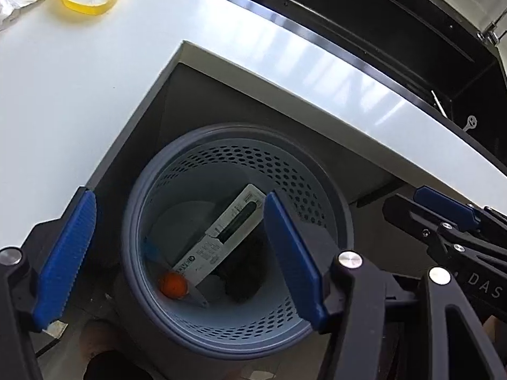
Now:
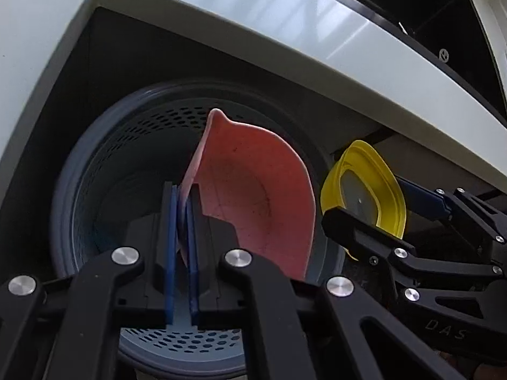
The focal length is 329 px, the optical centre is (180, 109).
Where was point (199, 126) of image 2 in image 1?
[245, 164]
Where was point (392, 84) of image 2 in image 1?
[403, 142]
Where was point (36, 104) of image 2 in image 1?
[133, 126]
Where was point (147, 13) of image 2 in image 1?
[216, 72]
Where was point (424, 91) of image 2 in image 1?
[433, 150]
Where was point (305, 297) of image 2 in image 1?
on the gripper
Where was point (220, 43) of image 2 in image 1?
[267, 100]
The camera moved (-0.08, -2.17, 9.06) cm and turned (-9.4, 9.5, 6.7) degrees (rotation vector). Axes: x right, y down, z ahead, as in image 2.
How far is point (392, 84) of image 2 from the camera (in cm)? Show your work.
Same point in image 1: (403, 142)
Lens distortion: too large to triangulate
Estimated depth: about 27.2 cm
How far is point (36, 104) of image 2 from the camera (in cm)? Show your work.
Same point in image 1: (133, 126)
Lens distortion: too large to triangulate
Estimated depth: about 19.7 cm
